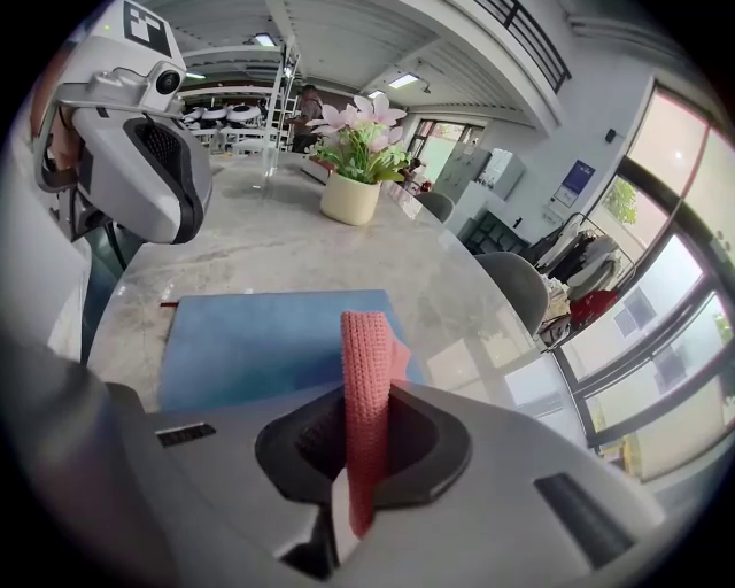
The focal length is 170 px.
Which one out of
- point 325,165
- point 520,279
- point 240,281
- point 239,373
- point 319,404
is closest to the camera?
point 319,404

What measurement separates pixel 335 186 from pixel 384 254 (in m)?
0.148

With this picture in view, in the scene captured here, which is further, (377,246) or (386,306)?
(377,246)

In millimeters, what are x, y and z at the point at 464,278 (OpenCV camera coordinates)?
(195, -28, 334)

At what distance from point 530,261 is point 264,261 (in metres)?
2.822

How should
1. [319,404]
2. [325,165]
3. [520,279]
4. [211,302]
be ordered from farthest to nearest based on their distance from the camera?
[520,279] > [325,165] > [211,302] > [319,404]

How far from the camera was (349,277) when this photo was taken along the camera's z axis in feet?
0.714

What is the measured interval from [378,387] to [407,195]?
74.7 centimetres

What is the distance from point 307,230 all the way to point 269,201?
122 millimetres

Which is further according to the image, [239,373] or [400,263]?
[400,263]

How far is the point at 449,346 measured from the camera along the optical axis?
0.200 m

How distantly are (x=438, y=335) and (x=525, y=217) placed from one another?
3006 mm

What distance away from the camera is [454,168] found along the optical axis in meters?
2.702

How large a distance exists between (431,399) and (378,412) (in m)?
0.027

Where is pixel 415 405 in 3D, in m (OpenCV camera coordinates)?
(0.021, 0.054, 0.072)

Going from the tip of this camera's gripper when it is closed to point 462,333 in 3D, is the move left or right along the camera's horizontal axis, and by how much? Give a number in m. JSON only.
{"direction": "right", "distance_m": 0.135}

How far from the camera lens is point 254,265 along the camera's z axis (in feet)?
0.579

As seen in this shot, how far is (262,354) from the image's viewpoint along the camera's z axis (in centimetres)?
11.6

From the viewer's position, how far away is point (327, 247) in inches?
9.61

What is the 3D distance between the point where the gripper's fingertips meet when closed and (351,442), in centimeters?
4.4

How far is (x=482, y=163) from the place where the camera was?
216.1 cm

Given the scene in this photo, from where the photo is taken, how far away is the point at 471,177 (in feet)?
7.830

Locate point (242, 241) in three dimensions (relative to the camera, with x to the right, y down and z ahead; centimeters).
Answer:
(-16.9, -6.6, 19.3)

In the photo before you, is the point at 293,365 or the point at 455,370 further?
the point at 455,370

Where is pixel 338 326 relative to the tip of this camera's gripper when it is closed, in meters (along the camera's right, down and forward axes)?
(-0.023, -0.021, 0.049)

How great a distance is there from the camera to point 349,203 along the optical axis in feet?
0.933

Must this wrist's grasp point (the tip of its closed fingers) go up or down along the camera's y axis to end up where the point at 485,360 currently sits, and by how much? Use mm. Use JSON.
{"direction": "down", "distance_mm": 41}
